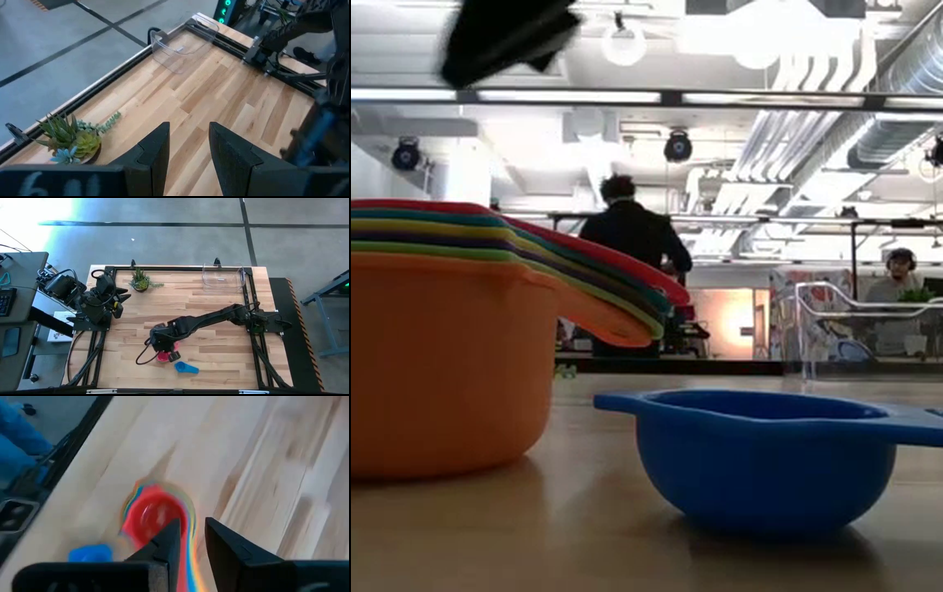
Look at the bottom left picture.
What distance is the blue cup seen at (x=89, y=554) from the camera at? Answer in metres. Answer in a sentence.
The estimated depth of the blue cup seen at (x=89, y=554) from the camera is 0.225 meters.
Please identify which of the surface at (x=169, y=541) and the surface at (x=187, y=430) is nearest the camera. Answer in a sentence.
From the camera's viewpoint, the closer of the surface at (x=169, y=541) and the surface at (x=187, y=430) is the surface at (x=169, y=541).
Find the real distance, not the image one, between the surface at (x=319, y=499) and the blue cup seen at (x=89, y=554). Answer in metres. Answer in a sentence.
The surface at (x=319, y=499) and the blue cup seen at (x=89, y=554) are 0.322 meters apart.
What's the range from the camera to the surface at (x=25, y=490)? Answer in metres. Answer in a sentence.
In camera coordinates, the surface at (x=25, y=490) has a depth of 0.221 meters.
